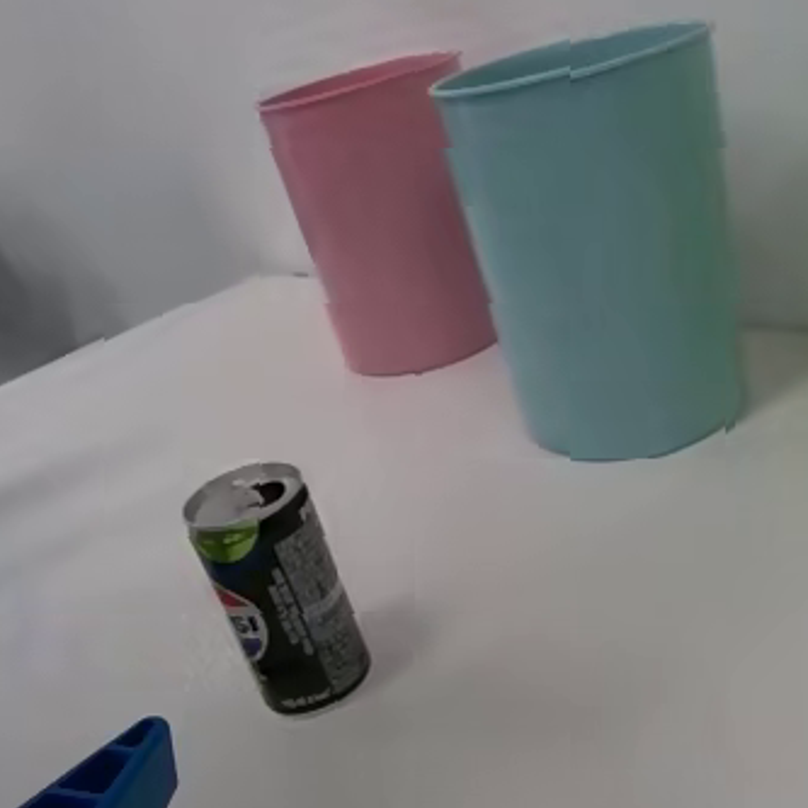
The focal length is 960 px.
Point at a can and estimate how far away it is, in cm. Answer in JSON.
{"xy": [263, 547], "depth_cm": 38.6}
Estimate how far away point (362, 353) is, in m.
0.798
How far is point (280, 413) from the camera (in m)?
0.771
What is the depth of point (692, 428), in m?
0.574
